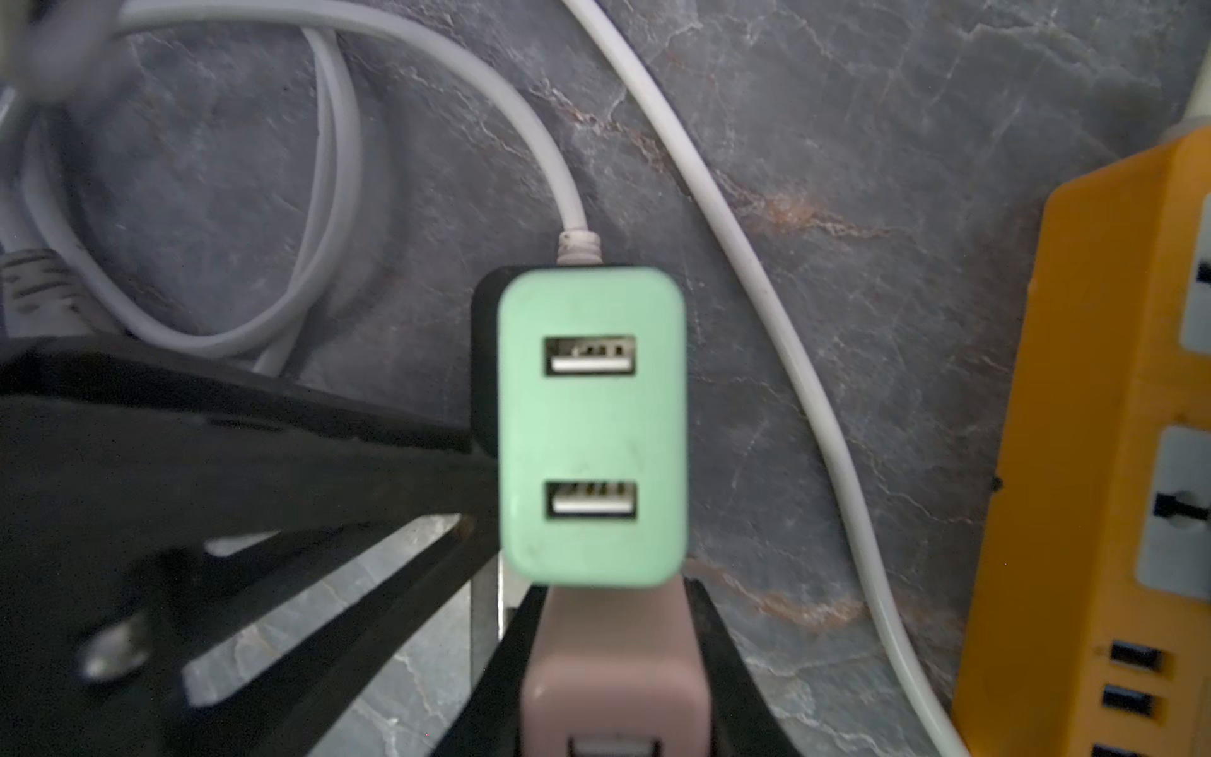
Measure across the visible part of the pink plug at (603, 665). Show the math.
Actual size ~ 2.5 cm
Endpoints: (528, 665), (703, 665)
Size in pixels = 703 - 528 = 175 px
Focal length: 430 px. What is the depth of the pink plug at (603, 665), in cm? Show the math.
Depth = focal length * actual size / size in pixels = 430 * 2.5 / 175 = 6.1 cm
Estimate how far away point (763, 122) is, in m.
0.131
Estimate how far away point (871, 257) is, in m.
0.129
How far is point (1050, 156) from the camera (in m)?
0.126
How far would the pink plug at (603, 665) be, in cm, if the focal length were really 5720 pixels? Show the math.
Depth = focal length * actual size / size in pixels = 5720 * 2.5 / 175 = 81.7 cm
